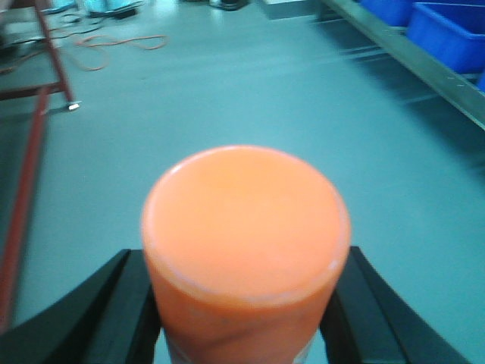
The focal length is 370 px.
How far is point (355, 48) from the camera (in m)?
2.346
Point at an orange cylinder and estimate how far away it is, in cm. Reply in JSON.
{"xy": [247, 220], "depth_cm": 9.7}
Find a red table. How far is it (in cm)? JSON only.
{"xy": [54, 54], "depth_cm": 176.9}
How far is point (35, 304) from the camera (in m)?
1.208
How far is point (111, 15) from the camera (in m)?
2.671
